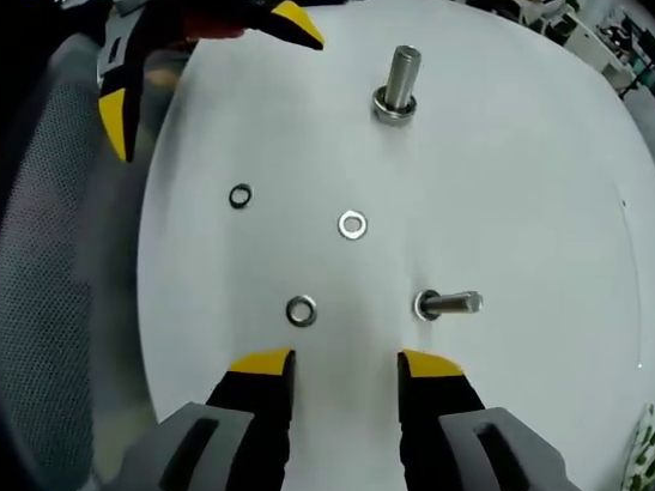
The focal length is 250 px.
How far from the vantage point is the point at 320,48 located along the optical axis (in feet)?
0.45

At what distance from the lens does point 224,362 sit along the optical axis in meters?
0.14

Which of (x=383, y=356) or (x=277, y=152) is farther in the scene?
(x=277, y=152)

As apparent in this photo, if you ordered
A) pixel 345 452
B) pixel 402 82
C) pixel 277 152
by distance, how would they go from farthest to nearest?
pixel 277 152 > pixel 402 82 > pixel 345 452

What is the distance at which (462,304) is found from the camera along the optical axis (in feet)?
0.32

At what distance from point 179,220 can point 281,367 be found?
0.449 ft

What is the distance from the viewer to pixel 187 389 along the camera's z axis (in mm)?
136

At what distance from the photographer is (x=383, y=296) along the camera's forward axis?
150 mm

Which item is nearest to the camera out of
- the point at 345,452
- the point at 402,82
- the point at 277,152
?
the point at 345,452

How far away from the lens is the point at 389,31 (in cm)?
22.9

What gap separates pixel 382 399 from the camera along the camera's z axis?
133 mm

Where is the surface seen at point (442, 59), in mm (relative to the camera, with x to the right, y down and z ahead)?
(131, -216, 213)

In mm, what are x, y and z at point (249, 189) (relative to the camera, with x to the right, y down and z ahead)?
(-55, -39, 170)

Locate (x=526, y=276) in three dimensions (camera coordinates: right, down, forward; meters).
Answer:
(0.151, 0.024, 0.149)

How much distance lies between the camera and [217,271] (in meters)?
0.16

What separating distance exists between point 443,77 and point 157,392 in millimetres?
385

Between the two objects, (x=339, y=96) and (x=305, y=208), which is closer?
(x=305, y=208)

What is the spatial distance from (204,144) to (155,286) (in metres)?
0.12

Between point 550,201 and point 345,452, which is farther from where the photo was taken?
point 550,201

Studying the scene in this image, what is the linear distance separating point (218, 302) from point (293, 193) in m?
0.09

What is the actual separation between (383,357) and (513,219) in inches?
5.67

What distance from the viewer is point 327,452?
0.12 meters

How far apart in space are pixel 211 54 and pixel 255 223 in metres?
0.25
